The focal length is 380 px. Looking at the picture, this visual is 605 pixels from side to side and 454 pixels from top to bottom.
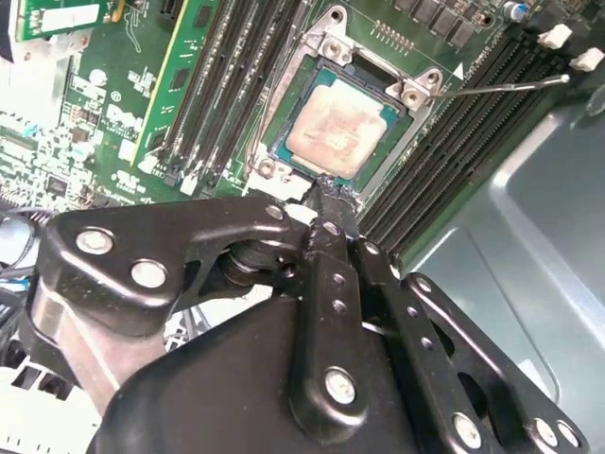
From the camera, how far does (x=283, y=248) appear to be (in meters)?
0.110

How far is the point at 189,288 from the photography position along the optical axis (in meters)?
0.094

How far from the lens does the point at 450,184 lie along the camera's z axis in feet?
0.710

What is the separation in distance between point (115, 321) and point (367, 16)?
0.167 meters

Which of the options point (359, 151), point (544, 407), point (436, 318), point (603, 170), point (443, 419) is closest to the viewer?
point (443, 419)

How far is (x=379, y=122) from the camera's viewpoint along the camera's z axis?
191 millimetres

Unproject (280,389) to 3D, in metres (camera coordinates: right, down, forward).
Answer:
(-0.003, 0.028, 0.064)

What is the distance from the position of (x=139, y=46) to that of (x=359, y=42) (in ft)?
0.352

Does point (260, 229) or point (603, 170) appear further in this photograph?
point (603, 170)

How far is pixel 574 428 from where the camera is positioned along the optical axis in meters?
0.085

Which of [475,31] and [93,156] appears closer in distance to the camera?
[475,31]

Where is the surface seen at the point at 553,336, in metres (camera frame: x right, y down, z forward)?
(0.097, 0.043, 0.143)

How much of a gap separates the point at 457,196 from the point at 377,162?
53 mm

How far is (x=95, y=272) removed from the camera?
64 millimetres

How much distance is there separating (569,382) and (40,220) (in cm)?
29.0

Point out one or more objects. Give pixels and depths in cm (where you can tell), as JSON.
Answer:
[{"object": "thin metal lever", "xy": [500, 86]}, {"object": "cpu", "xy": [340, 132], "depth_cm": 19.5}]

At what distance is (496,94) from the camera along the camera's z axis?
0.187 m

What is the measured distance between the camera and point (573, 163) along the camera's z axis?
0.173 meters
